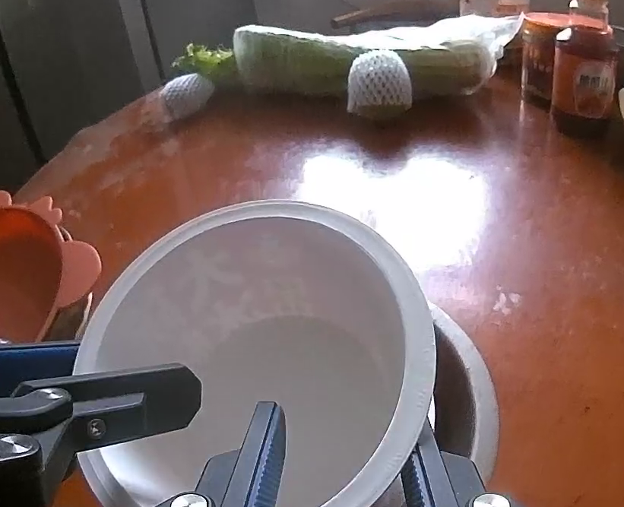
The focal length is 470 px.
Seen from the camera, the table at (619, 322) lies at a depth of 8.2 inches.
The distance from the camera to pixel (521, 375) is 7.8 inches.
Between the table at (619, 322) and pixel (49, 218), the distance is 13.3 inches.
